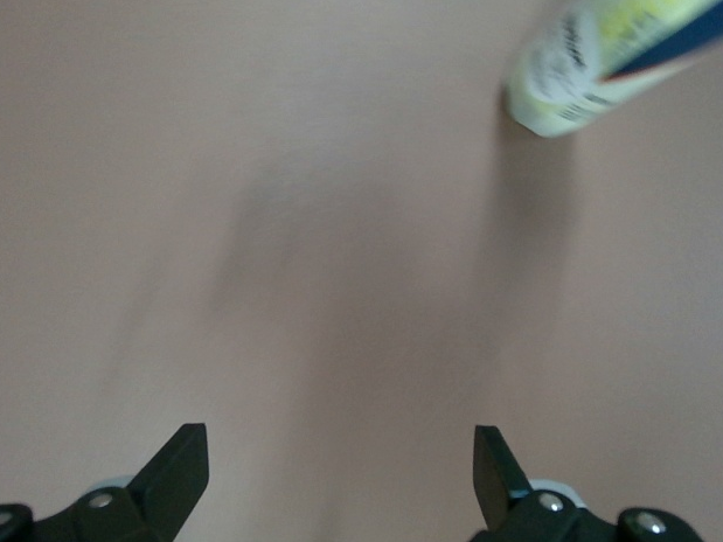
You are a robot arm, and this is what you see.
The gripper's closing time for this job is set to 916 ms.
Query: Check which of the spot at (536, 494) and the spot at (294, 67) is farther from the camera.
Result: My answer is the spot at (294, 67).
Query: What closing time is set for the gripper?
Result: The gripper's closing time is set to 916 ms.
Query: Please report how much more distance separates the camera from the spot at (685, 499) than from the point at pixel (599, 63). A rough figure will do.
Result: Roughly 93 mm farther from the camera.
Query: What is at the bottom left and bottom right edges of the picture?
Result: Those are the two black fingers of the gripper.
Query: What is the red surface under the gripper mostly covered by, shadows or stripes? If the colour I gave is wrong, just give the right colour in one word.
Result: Beige
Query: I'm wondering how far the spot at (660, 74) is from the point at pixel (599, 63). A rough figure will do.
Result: About 36 mm apart.
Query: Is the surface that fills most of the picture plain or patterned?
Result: It is plain, with only soft shadows across it.
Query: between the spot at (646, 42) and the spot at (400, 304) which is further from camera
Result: It's the spot at (400, 304).
